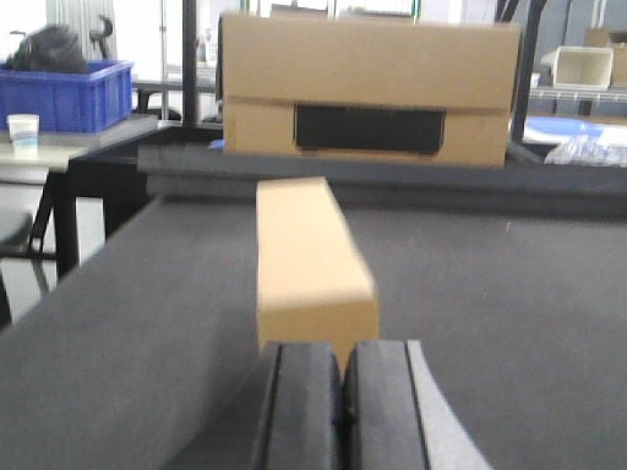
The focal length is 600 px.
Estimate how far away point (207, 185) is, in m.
0.989
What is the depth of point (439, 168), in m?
0.977
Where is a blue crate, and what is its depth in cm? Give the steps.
Position in the image: (77, 103)
Edges: (53, 72), (55, 131)
Size in pixels = √((55 − 53)² + (131 − 72)²) = 59 px
Real size ≈ 15.2 cm
Depth = focal length × real size / size in pixels = 600 × 15.2 / 59 = 154.6 cm
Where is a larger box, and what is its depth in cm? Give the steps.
Position in the image: (420, 93)
Edges: (223, 84), (512, 96)
Size in pixels = √((512 − 223)² + (96 − 84)²) = 289 px
Real size ≈ 46.8 cm
Depth = focal length × real size / size in pixels = 600 × 46.8 / 289 = 97.2 cm
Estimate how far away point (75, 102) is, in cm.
159.1
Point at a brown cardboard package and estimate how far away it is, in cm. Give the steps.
Position in the image: (316, 287)
Edges: (257, 275), (369, 274)
Size in pixels = √((369 − 257)² + (275 − 274)²) = 112 px
Real size ≈ 5.9 cm
Depth = focal length × real size / size in pixels = 600 × 5.9 / 112 = 31.6 cm
